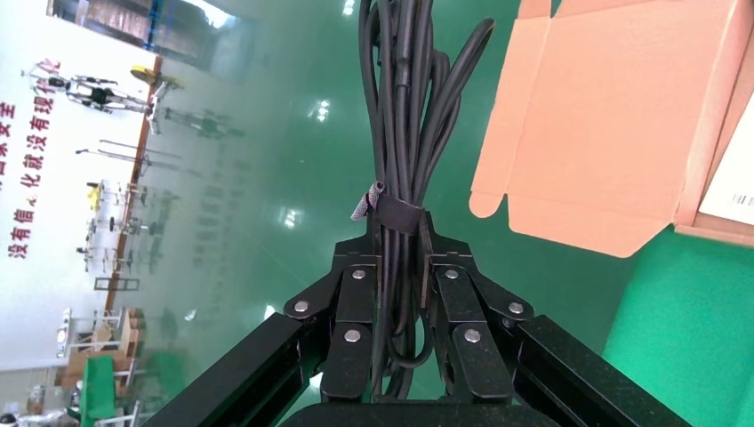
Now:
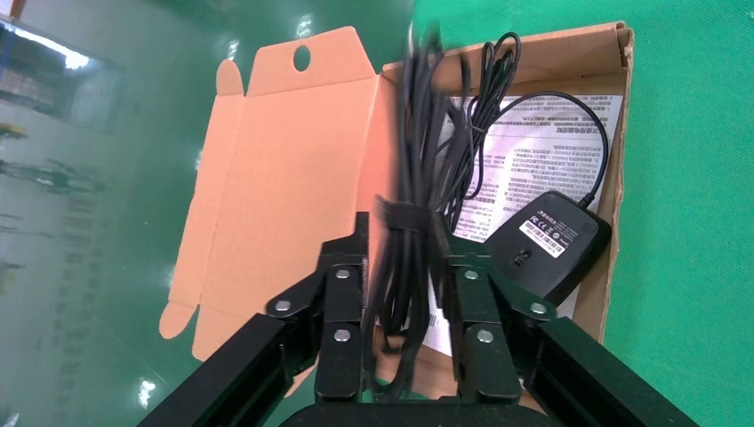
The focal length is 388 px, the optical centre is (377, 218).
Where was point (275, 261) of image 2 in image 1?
[599, 155]
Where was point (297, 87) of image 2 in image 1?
[624, 3]
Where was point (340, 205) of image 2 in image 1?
[683, 102]
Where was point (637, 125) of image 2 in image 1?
out of view
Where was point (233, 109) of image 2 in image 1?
[539, 30]
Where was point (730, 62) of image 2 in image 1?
out of view
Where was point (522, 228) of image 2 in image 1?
out of view
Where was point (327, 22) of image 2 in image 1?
out of view
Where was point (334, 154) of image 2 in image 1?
[677, 59]
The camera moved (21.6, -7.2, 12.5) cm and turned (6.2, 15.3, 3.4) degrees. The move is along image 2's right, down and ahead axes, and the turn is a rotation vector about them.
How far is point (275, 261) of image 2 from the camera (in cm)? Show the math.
Match in image 1: (599, 155)
Lens distortion: small
Corrected for the turn = (599, 155) rotated by (-6.2, -15.3, -3.4) degrees = (473, 193)
Shift in x = 473 − 275 = 198 px
Pixels from centre = 473 − 377 = 96 px
Depth = (focal length × move right − pixels from centre × move ahead) / shift = (388 × 21.6 − 96 × 12.5) / 198 = (8380.8 − 1200) / 198 = 7180.8 / 198 = 36.3 cm
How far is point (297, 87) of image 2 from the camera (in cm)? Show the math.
Match in image 1: (624, 3)
Lens distortion: small
Corrected for the turn = (624, 3) rotated by (-6.2, -15.3, -3.4) degrees = (480, 66)
Shift in x = 480 − 297 = 183 px
Pixels from centre = 480 − 377 = 103 px
Depth = (focal length × move right − pixels from centre × move ahead) / shift = (388 × 21.6 − 103 × 12.5) / 183 = (8380.8 − 1287.5) / 183 = 7093.3 / 183 = 38.8 cm
